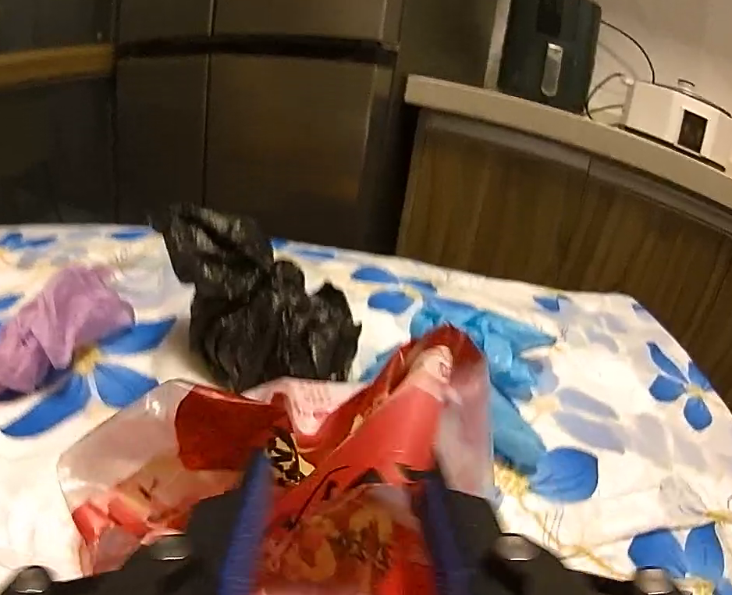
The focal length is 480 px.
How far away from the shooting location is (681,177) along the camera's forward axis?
0.62m

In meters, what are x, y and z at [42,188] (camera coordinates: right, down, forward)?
(-0.793, -0.292, 0.962)

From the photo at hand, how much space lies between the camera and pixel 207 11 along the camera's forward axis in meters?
0.77

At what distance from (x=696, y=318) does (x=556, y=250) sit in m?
0.29

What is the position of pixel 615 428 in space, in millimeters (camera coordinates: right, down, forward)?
(146, 72, 242)

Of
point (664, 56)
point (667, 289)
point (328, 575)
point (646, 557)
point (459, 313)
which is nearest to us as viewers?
point (328, 575)

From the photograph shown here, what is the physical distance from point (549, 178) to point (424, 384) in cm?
74.7

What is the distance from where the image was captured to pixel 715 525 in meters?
0.18

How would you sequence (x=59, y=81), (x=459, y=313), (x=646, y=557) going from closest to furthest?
(x=646, y=557) → (x=459, y=313) → (x=59, y=81)

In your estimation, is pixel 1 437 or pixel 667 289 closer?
pixel 1 437

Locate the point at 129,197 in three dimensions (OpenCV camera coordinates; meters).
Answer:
(-0.579, -0.259, 1.061)

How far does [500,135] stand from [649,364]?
0.54m

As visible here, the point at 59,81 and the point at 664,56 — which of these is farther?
the point at 664,56

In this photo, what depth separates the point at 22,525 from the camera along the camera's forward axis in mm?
124

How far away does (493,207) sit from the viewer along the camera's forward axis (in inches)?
32.34

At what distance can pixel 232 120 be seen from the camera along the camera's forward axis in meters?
0.84

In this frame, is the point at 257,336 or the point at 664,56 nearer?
the point at 257,336

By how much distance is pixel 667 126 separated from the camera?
792mm

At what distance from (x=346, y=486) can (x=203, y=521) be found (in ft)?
0.10

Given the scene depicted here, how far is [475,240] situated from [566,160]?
0.746 ft

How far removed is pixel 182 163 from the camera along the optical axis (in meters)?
0.94

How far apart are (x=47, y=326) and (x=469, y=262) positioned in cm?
77.8

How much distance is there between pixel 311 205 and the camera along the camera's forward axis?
83.7cm
